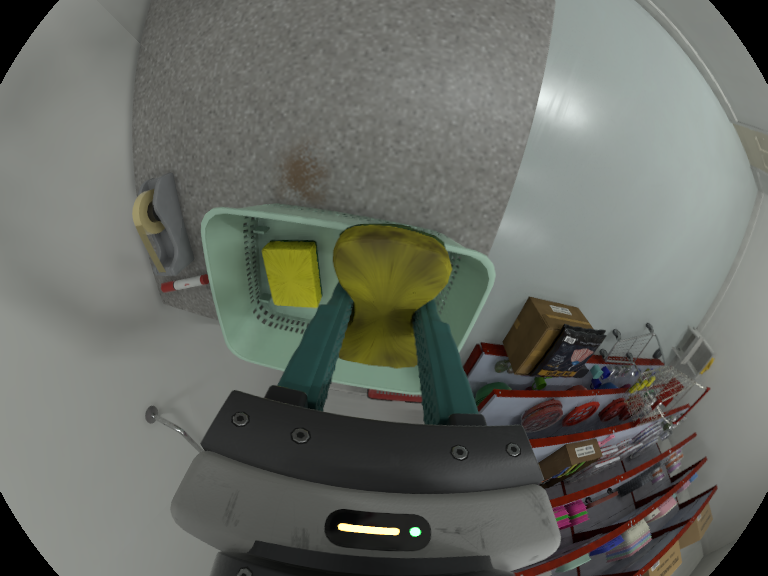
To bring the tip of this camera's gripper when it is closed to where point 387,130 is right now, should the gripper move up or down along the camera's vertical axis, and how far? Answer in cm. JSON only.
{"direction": "up", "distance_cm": 17.8}

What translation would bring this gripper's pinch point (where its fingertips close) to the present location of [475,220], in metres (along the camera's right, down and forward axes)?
(0.113, -0.089, 0.134)

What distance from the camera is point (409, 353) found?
165 millimetres

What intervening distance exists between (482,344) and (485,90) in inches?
62.28

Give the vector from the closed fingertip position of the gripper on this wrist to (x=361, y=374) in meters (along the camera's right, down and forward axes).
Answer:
(-0.032, 0.115, 0.185)

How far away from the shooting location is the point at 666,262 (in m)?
1.147

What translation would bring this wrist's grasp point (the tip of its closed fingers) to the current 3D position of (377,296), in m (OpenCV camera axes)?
(-0.004, -0.001, -0.025)

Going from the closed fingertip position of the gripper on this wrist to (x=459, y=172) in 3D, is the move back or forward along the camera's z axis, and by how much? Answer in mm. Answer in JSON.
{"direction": "forward", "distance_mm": 103}

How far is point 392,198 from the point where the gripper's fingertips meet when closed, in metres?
0.169

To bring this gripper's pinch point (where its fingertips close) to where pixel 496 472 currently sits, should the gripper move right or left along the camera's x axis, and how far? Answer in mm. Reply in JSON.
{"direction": "right", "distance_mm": 26}

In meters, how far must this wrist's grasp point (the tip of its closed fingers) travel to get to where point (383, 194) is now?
0.170

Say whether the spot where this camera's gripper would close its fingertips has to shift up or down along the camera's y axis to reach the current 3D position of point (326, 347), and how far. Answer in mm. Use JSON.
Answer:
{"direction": "down", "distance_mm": 17}

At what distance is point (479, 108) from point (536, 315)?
1333mm

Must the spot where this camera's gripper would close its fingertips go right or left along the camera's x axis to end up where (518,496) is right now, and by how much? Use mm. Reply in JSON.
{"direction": "right", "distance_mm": 29}

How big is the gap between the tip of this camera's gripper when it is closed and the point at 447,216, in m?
0.180

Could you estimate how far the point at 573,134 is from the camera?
86.7cm

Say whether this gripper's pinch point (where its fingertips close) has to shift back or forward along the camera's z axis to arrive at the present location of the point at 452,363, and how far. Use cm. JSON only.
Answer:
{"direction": "back", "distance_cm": 6.8}

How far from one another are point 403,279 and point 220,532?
12.8 centimetres

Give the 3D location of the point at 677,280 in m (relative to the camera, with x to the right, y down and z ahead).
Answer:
(2.508, -0.064, 1.211)

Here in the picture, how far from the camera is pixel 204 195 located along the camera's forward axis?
0.964 feet
